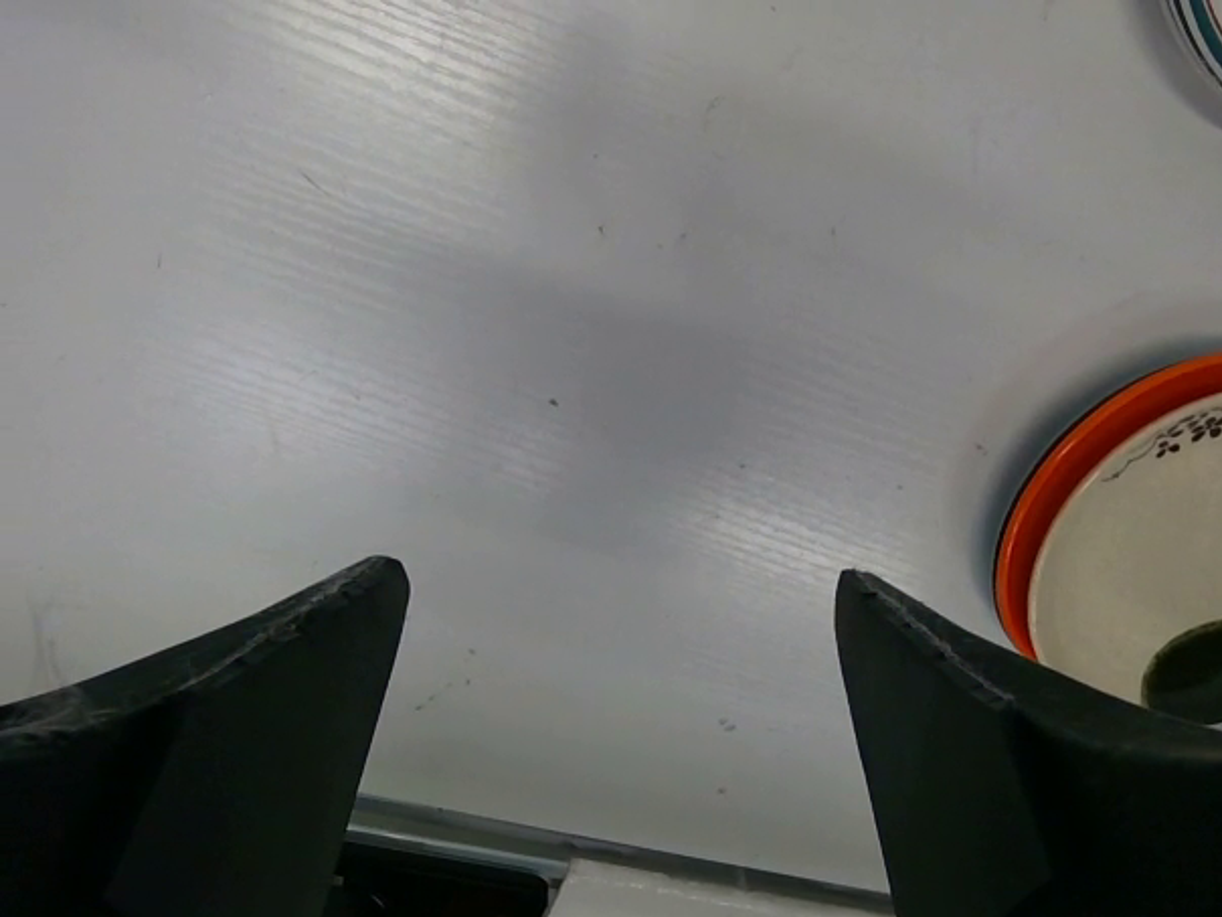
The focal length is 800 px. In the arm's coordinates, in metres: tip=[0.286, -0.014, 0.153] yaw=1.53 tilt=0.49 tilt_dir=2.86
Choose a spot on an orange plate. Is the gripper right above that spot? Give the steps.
Orange plate: at (1162, 393)
Where the gripper would land: (581, 380)
Gap right in the image: about 0.201 m
Gap up in the image: about -0.002 m
Image right, in the arm's axes = (cos(yaw), sin(yaw)) = (cos(1.53), sin(1.53)) = (0.041, 0.999)
Image up, in the arm's axes = (-sin(yaw), cos(yaw)) = (-0.999, 0.041)
Move = gap right * image right + gap up * image up = 0.201 * (0.041, 0.999) + (-0.002) * (-0.999, 0.041) = (0.010, 0.201) m
New position = tip + move = (0.286, -0.014) + (0.010, 0.201) = (0.296, 0.187) m
Distance to move = sqrt(0.010^2 + 0.201^2) = 0.201 m
Lined up (within 0.02 m)? 0.201 >= 0.02, so no
